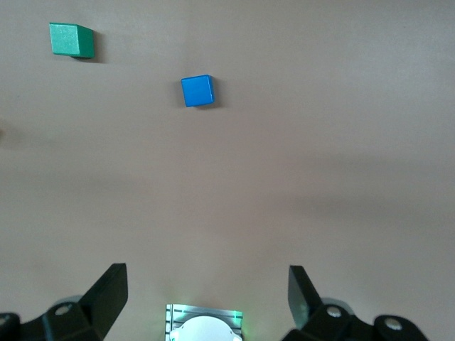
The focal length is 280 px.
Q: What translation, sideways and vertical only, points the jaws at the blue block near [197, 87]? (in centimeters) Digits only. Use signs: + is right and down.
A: (-4.0, -16.9)
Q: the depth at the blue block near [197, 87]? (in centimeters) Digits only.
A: 47.7
